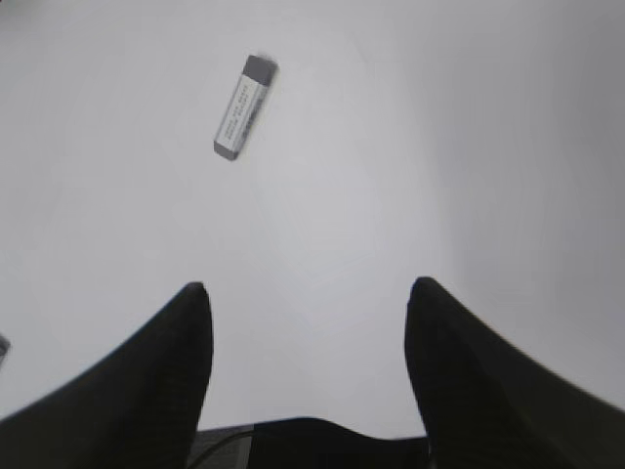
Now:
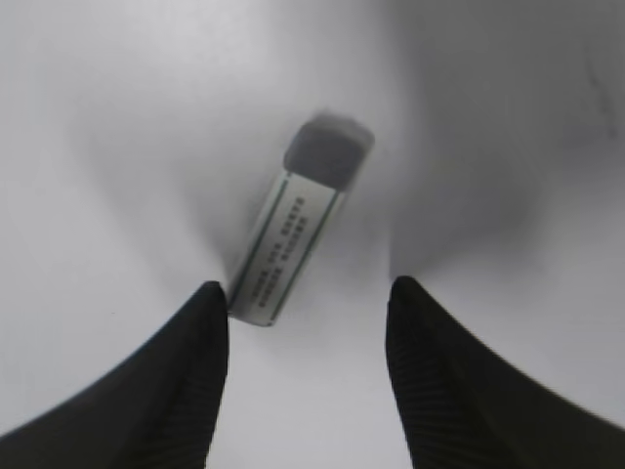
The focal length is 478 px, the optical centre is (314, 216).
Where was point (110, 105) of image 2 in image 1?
[188, 50]
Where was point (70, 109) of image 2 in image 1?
[175, 51]
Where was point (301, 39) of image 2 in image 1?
[253, 28]
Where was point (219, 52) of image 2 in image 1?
[226, 32]
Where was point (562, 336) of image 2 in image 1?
[366, 179]
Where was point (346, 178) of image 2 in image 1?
[265, 79]
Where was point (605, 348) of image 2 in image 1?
[389, 189]
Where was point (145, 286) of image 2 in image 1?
[187, 132]
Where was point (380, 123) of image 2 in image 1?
[280, 62]
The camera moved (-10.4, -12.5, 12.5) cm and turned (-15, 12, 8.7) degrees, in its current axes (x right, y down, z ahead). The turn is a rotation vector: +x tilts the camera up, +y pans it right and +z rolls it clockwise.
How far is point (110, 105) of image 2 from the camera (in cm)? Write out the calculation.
In image 1: (188, 50)
Lens distortion: small
With the camera's turn undone = (188, 50) rotated by (15, -12, -8.7) degrees = (3, -97)
Disparity in y = -97 - 105 = -202 px
Pixels from centre = -97 - 216 = -313 px
Depth = (focal length · move down - pixels from centre · move ahead) / disparity = (478 · (-12.5) - (-313) · 12.5) / (-202) = (-5975 - (-3912.5)) / (-202) = -2062.5 / (-202) = 10.2 cm
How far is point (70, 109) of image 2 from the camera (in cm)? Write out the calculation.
In image 1: (175, 51)
Lens distortion: small
With the camera's turn undone = (175, 51) rotated by (15, -12, -8.7) degrees = (-14, -95)
Disparity in y = -95 - 109 = -204 px
Pixels from centre = -95 - 216 = -311 px
Depth = (focal length · move down - pixels from centre · move ahead) / disparity = (478 · (-12.5) - (-311) · 12.5) / (-204) = (-5975 - (-3887.5)) / (-204) = -2087.5 / (-204) = 10.2 cm
